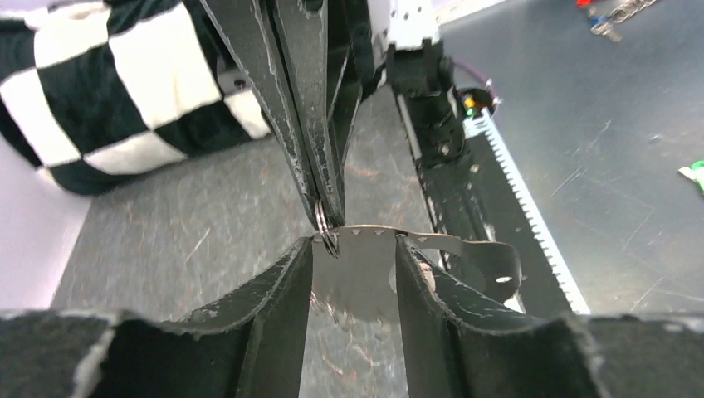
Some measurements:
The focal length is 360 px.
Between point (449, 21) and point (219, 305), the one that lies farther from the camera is point (449, 21).
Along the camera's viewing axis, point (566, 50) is 0.58 m out.
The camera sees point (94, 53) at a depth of 0.59 m.
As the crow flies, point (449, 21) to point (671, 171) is 0.49 m.
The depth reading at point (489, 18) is 0.69 m.
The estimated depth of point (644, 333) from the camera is 0.03 m.
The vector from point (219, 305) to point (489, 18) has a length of 0.77 m.
